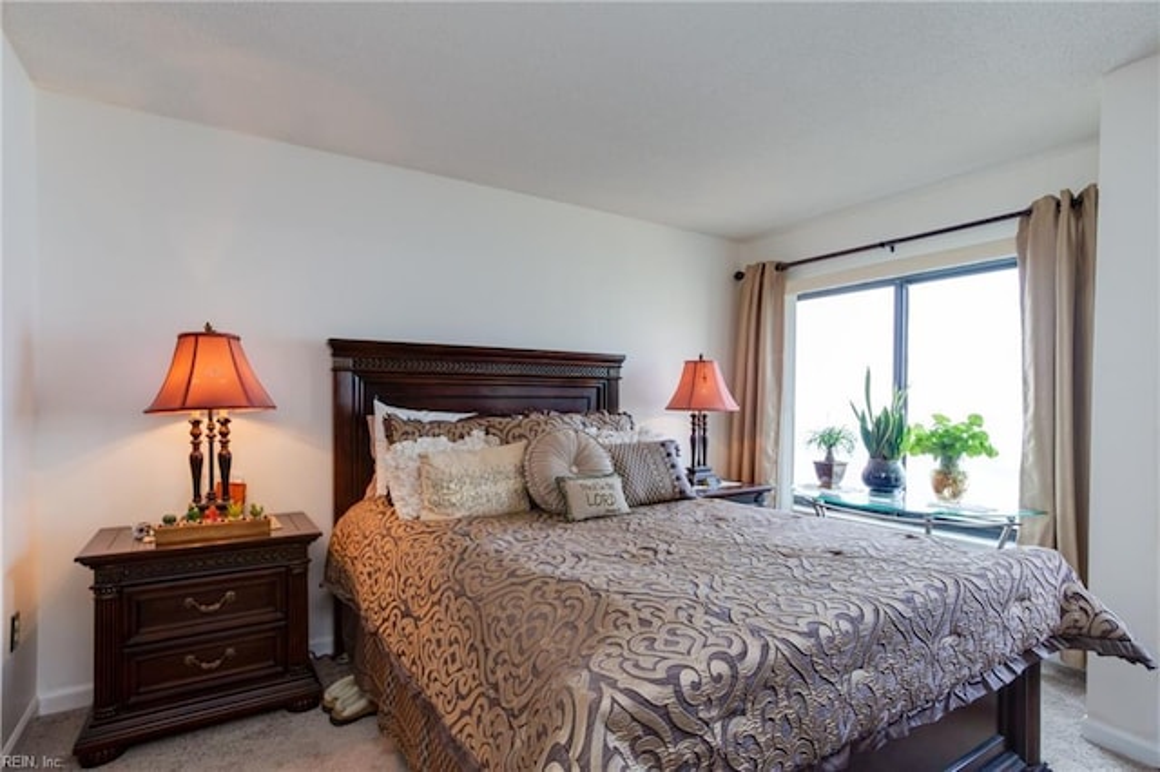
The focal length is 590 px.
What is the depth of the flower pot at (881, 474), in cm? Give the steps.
Edges: (862, 476), (904, 476)
Real size: about 22.6 cm
Apparent size = 904 - 862 = 42 px
Distance from the camera = focal length * real size / apparent size = 590 * 22.6 / 42 = 317.5 cm
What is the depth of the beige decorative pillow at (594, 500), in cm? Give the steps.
Edges: (564, 500), (624, 491)
Real size: about 24.9 cm
Apparent size = sqrt((624 - 564)^2 + (500 - 491)^2) = 61 px
Distance from the camera = focal length * real size / apparent size = 590 * 24.9 / 61 = 240.8 cm
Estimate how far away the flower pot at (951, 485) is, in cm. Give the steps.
Edges: (930, 484), (967, 484)
Real size: about 18.0 cm
Apparent size = 967 - 930 = 37 px
Distance from the camera = focal length * real size / apparent size = 590 * 18.0 / 37 = 287.0 cm
